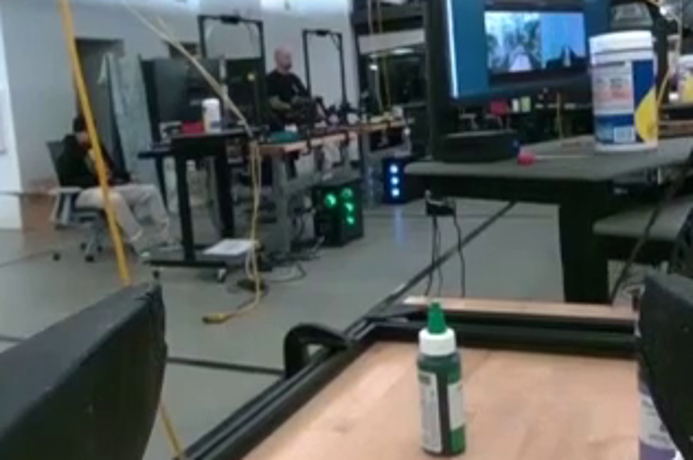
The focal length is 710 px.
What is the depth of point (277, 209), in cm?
452.6
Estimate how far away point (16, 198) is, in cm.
602.5
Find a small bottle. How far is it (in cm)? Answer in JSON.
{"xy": [439, 360], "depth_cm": 55.0}
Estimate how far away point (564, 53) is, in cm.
149.1
